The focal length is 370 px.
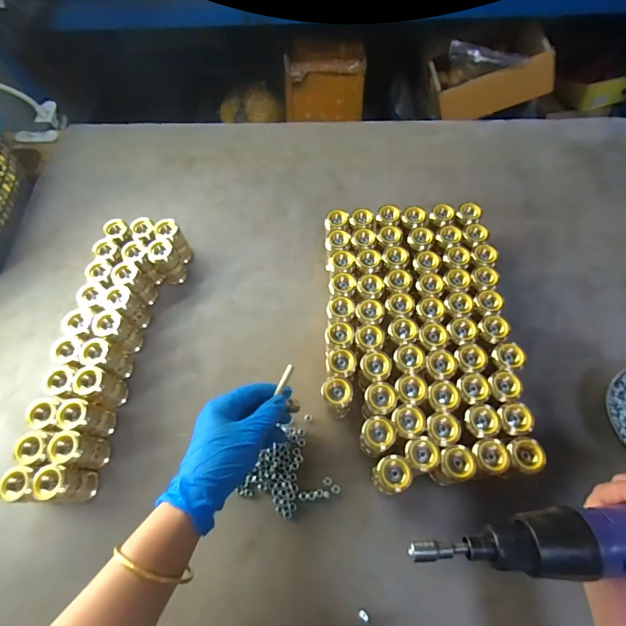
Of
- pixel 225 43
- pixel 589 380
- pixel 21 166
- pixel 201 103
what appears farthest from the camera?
pixel 201 103

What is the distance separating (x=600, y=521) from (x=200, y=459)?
0.276 m

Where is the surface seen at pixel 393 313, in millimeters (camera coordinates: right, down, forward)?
(91, 1, 417)

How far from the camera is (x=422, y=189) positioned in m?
0.570

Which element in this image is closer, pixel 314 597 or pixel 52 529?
pixel 314 597

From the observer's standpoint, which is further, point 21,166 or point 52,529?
point 21,166

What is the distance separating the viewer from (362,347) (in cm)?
40.6

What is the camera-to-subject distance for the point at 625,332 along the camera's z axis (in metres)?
0.450

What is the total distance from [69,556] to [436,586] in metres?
0.366

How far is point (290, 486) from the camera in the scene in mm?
389

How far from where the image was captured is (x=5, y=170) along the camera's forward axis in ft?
1.695

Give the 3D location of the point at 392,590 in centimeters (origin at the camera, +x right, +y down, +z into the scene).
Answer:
(7.4, 25.9, 34.6)

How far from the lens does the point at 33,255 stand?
53.2 cm

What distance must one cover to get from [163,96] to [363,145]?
1289 mm

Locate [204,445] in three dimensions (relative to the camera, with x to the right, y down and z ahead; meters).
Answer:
(-0.092, 0.112, 0.313)

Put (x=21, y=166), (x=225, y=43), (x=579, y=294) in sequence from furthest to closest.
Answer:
(x=225, y=43), (x=21, y=166), (x=579, y=294)

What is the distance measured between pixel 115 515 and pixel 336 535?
0.775 ft

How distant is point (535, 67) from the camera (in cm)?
98.9

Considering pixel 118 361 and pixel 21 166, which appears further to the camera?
pixel 21 166

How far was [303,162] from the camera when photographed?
23.77 inches

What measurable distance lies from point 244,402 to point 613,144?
2.221ft

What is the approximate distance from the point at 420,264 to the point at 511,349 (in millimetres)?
136

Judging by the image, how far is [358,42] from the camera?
109.5 cm
